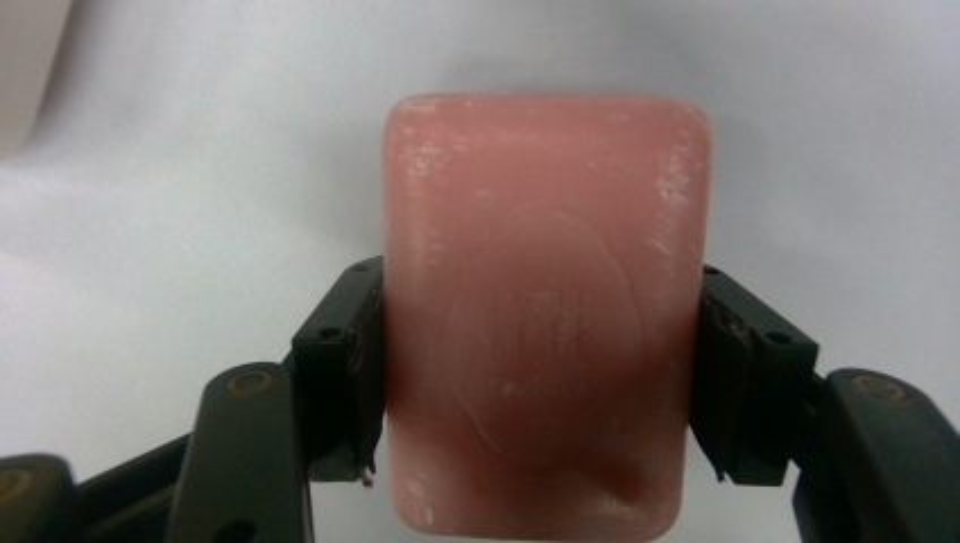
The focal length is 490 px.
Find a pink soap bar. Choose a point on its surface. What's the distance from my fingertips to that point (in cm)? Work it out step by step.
Where the fingertips would meet: at (518, 299), depth ≈ 11.2 cm
Pink soap bar: at (544, 186), depth ≈ 7.3 cm
Forward = object depth - fingertip depth = 7.3 - 11.2 = -3.9 cm
Right of the fingertips ≈ 0.1 cm
Down from the fingertips ≈ -1.9 cm
Straight-line distance = √(forward² + right² + down²) = √((-3.9)² + 0.1² + (-1.9)²) = 4.3 cm
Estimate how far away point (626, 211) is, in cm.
7.3
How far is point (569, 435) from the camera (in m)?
0.078
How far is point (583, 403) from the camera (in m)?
0.077
